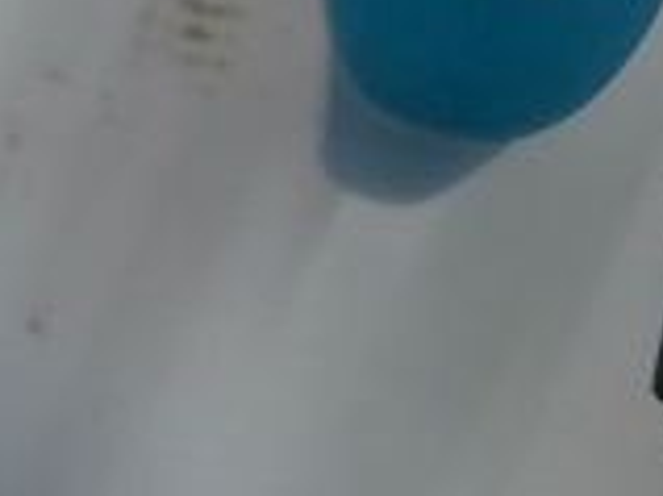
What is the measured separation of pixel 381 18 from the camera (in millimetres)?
134

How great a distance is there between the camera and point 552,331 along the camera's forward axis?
0.38 metres

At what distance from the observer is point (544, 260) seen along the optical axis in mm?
375

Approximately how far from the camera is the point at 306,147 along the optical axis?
0.37 metres

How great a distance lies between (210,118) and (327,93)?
0.05 metres

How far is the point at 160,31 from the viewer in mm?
360

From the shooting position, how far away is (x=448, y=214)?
37.1 centimetres

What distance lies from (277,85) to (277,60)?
10mm

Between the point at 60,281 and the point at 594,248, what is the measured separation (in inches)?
8.33

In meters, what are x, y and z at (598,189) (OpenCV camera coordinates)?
(0.102, -0.024, 0.377)

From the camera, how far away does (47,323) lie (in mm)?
356

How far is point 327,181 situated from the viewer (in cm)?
36.7

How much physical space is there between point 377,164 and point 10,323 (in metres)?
0.16

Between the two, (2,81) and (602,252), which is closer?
(2,81)

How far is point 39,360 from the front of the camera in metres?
0.35

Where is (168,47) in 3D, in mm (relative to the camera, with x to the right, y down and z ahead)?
(-66, -82, 361)

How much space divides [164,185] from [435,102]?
9.23 inches

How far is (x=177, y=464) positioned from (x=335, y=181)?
0.425 feet

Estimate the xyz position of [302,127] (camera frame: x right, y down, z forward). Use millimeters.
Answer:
(-13, -49, 366)
